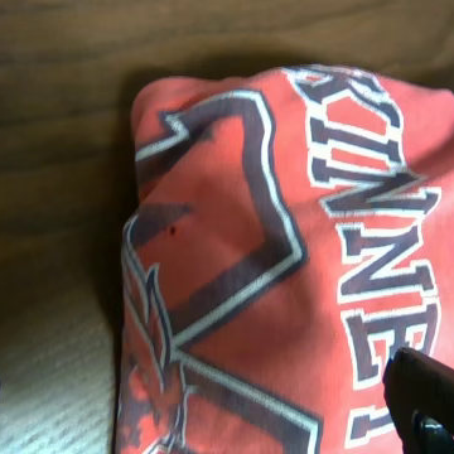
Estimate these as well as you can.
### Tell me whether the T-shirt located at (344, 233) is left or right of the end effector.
right

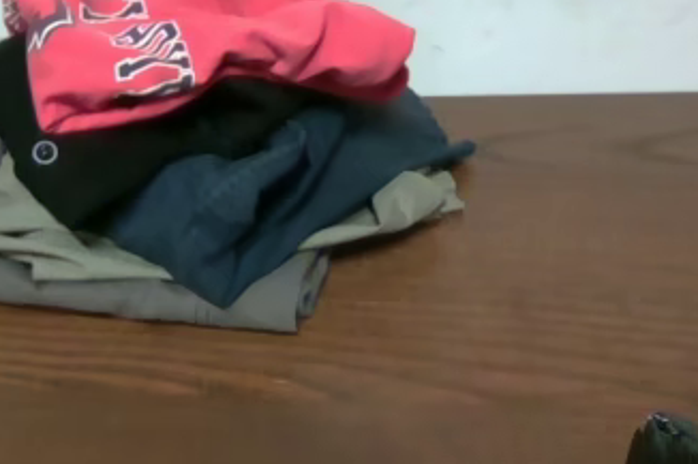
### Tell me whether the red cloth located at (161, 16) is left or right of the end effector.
left

